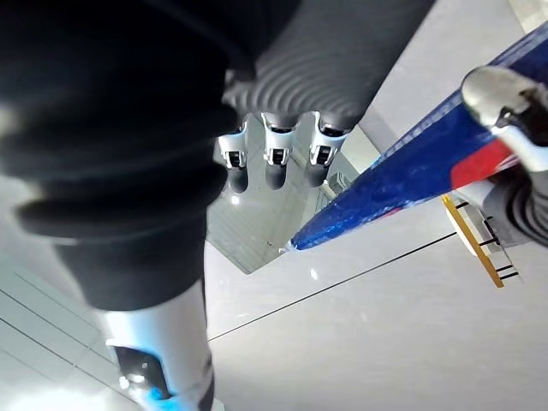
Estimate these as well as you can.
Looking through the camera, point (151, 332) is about 0.07 m away.
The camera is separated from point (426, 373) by 1.07 m.
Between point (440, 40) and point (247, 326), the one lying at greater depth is point (247, 326).
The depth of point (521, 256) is 0.69 m.
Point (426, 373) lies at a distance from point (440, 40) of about 1.20 m.
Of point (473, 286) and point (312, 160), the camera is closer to point (312, 160).
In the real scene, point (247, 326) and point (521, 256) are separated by 1.07 m, point to point.
